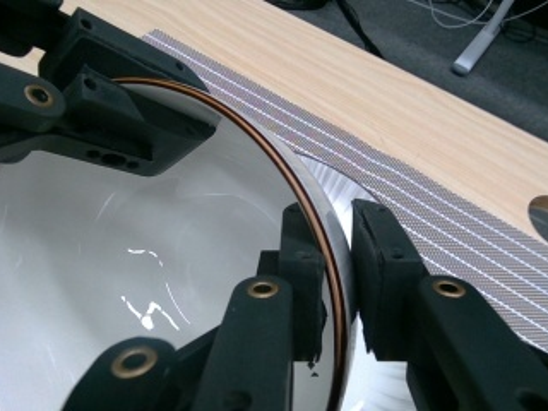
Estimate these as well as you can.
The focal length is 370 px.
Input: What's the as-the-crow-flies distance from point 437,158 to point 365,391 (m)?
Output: 0.184 meters
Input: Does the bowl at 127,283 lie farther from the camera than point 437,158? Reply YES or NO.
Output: NO
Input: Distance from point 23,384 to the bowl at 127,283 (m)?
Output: 0.042 meters
